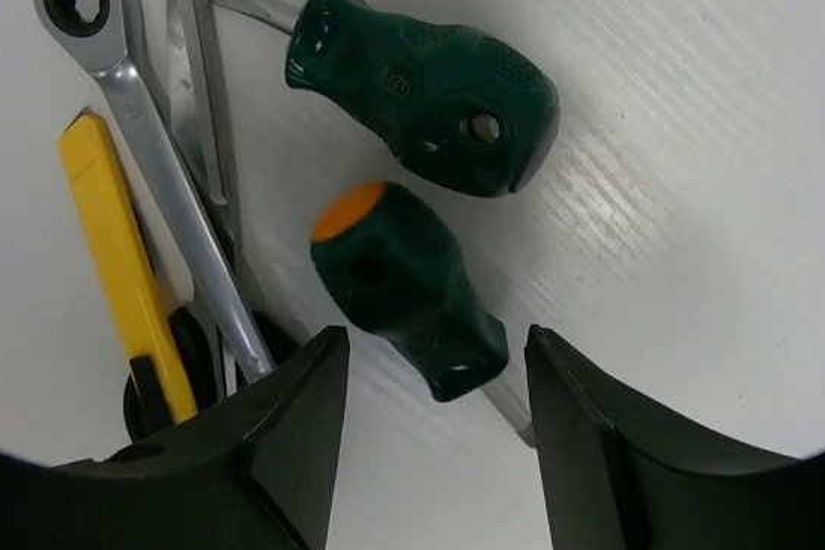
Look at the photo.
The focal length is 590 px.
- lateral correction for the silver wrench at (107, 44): left
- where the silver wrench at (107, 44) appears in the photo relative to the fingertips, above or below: above
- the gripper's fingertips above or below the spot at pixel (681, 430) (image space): above
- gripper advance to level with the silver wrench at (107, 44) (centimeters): 5.0
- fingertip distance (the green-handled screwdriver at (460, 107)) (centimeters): 6.0
